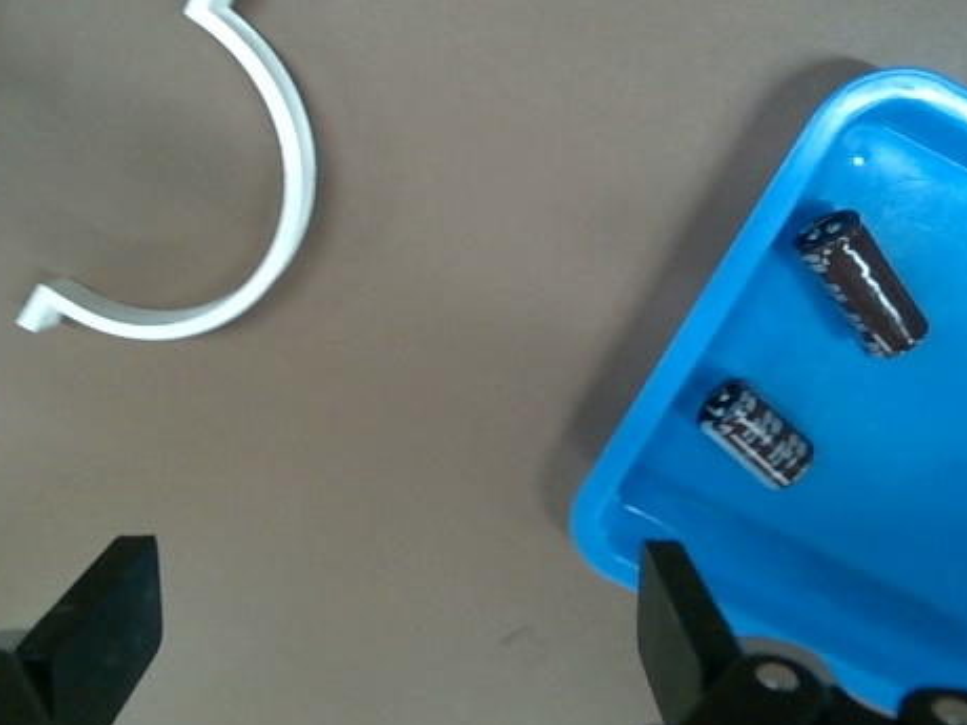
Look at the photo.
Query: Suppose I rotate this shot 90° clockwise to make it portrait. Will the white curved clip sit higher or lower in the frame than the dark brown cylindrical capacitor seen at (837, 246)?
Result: Higher
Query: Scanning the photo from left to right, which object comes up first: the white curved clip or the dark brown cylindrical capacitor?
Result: The white curved clip
